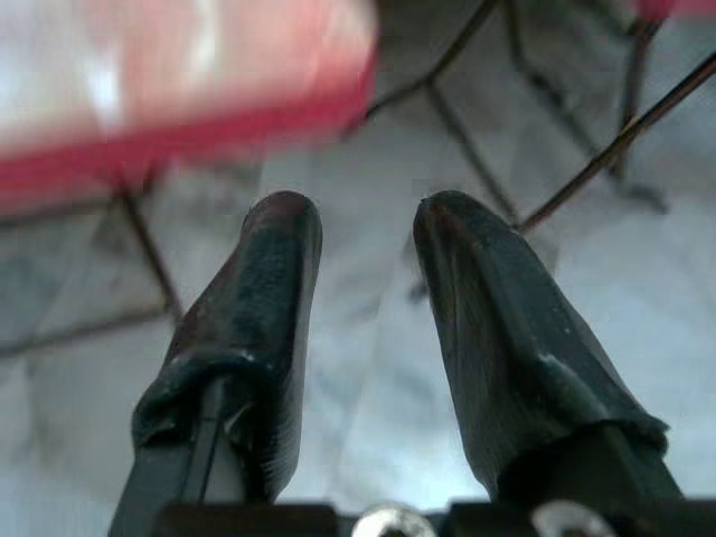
Query: Is point (x=500, y=272) more remote from the camera than point (x=314, y=489)? (yes/no)
Result: No
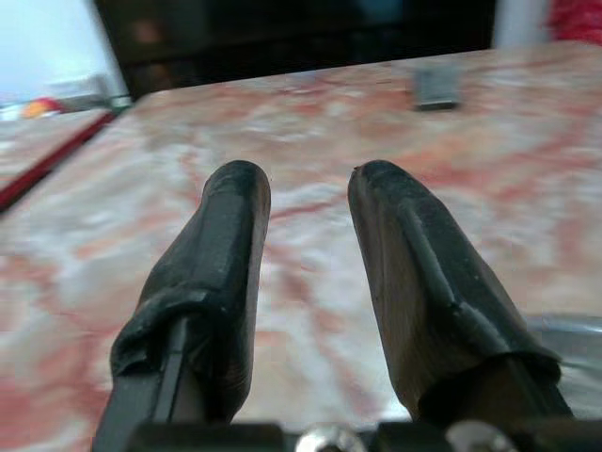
Query: Is point (x=322, y=294) more remote from the camera than point (x=35, y=217)? (yes/no)
Result: No
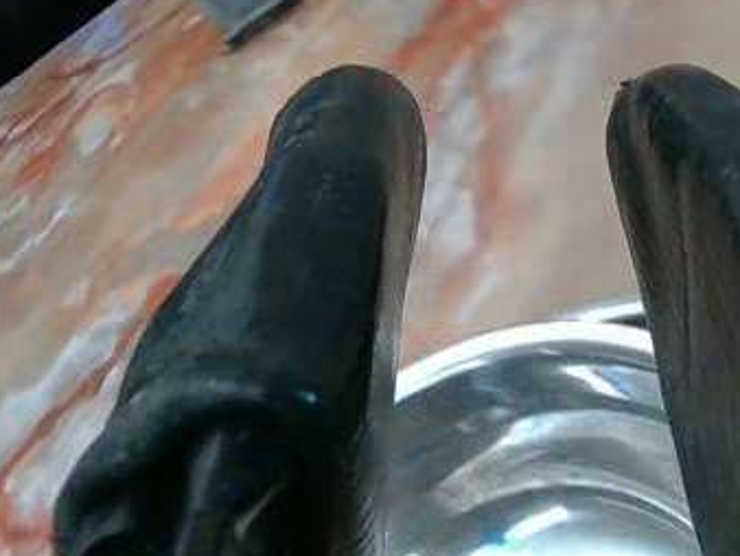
Query: Is point (x=143, y=384) more remote from the camera than point (x=533, y=342)? (yes/no)
Result: No
